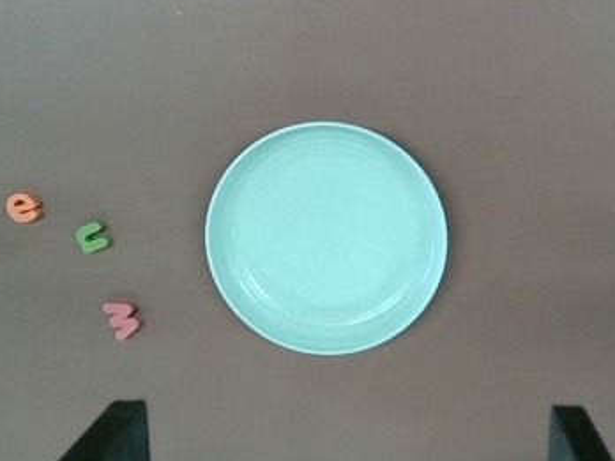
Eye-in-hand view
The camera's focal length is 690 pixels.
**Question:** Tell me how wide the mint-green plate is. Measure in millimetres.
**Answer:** 199

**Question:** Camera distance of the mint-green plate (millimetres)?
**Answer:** 583

